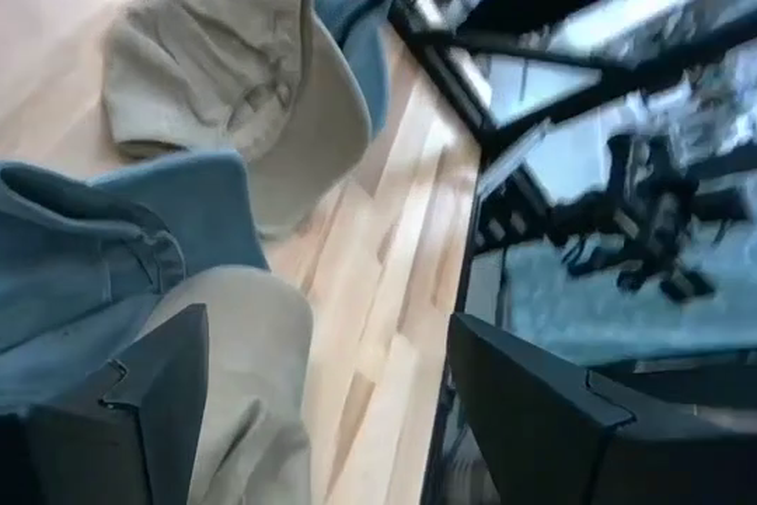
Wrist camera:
If this photo were printed on thin paper and viewed through the back against a light, would the hat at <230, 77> appear to the right or left of the denim cap at <37, 258>? -> Left.
If a background remover erased everything farther away than the nearer of the hat and the denim cap at <37, 258>, would the hat survive? -> No.
Suppose wrapping paper unrolled sideways across the frame reached the denim cap at <37, 258> first and the hat second. Which edge, left or right, did it start at? -> Left.
Towing the hat and the denim cap at <37, 258> away from the lens together, is the hat the trailing one? -> No.
